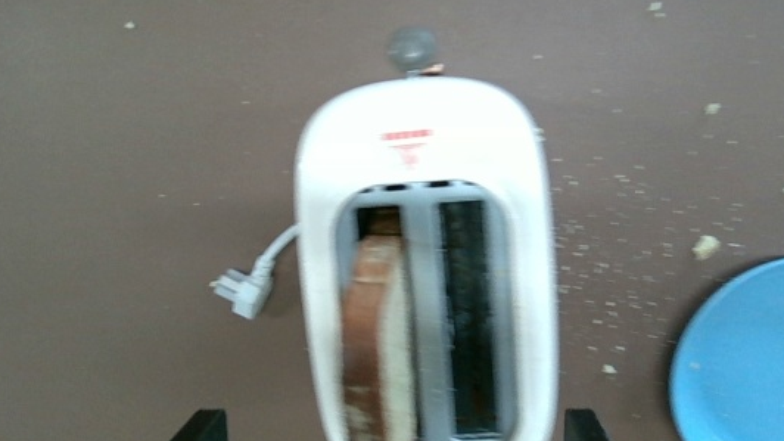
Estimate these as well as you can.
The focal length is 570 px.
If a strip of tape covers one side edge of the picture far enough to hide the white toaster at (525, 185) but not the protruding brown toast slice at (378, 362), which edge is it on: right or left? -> right
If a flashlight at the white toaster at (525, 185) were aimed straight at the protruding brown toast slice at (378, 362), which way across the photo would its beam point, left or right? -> left
